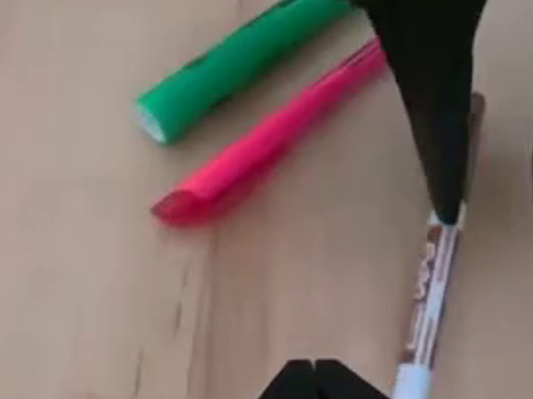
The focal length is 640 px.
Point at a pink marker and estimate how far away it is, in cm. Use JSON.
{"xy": [204, 196], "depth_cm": 21.3}
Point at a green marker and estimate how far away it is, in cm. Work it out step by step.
Position in the image: (226, 69)
Opposite edges: (232, 33), (260, 74)
Apparent span = sqrt((260 - 232)^2 + (74 - 33)^2) = 50 px
Physical span ≈ 1.7 cm
Distance from the camera = focal length * physical span / apparent span = 640 * 1.7 / 50 = 21.8 cm
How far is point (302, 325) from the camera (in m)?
0.206
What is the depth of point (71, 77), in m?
0.246
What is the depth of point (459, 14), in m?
0.160
